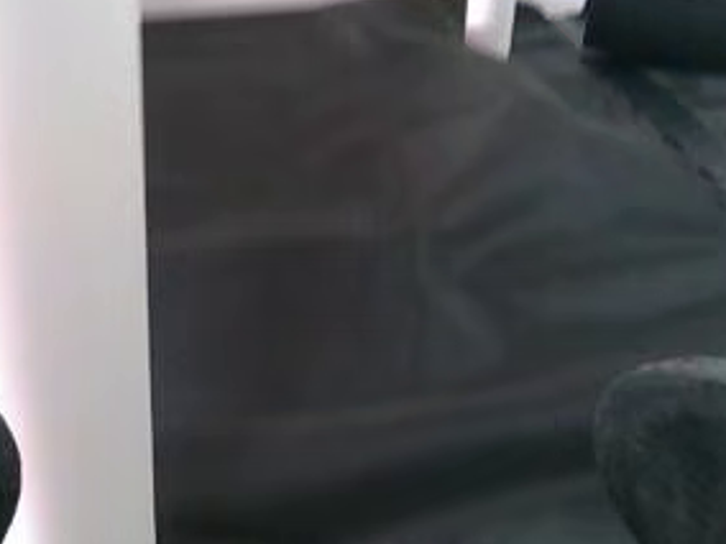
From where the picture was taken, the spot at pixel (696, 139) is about 43.1 cm away.
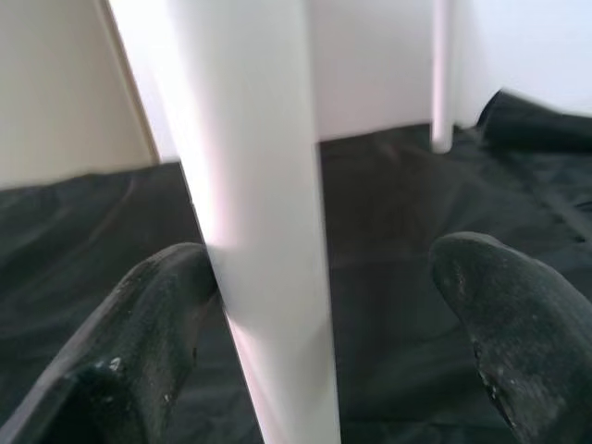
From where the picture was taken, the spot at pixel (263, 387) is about 10.3 cm away.
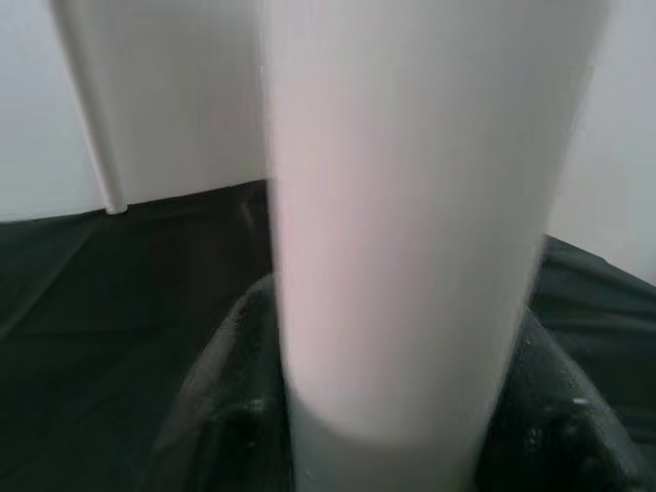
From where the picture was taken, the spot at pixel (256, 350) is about 6.1 cm away.
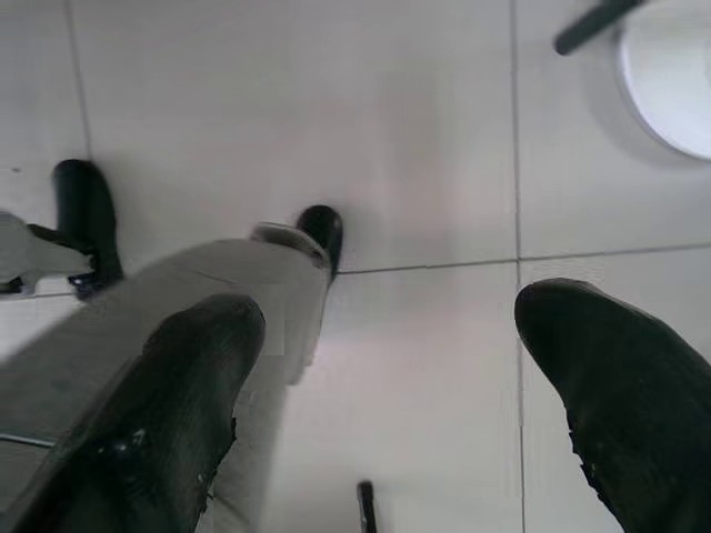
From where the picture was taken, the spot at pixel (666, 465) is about 6.2 cm away.
